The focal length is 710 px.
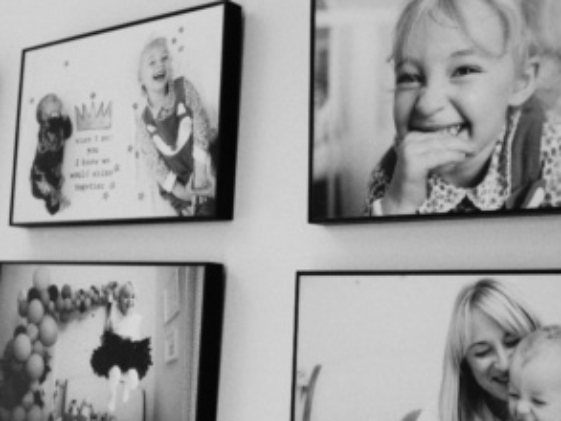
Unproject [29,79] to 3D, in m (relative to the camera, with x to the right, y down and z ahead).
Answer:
(-0.53, -0.28, 1.52)

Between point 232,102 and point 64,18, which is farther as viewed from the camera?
point 64,18

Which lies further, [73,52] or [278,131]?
[73,52]

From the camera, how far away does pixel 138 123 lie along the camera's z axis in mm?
1320

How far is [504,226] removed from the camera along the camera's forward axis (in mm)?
967

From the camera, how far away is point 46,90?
149 cm

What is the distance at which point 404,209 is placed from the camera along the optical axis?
1.02 m

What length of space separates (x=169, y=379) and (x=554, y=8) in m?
0.81

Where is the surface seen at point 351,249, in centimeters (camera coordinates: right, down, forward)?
(11, 6, 109)

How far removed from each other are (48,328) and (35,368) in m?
0.08

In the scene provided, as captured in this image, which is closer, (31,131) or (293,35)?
(293,35)

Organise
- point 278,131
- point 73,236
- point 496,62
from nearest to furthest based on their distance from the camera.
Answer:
point 496,62, point 278,131, point 73,236

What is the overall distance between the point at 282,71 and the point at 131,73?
317 millimetres

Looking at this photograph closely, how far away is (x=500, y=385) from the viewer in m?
0.91

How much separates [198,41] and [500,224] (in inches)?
24.5

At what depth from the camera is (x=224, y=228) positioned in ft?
4.05

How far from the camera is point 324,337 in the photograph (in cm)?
105

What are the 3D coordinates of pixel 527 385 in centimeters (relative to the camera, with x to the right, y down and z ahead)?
(31, 22, 89)

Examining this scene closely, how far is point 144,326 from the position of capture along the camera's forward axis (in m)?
1.24

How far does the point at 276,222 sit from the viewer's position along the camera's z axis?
1175mm

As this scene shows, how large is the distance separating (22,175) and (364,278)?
2.68ft

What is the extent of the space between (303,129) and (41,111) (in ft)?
2.04

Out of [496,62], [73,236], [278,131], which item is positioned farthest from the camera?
[73,236]
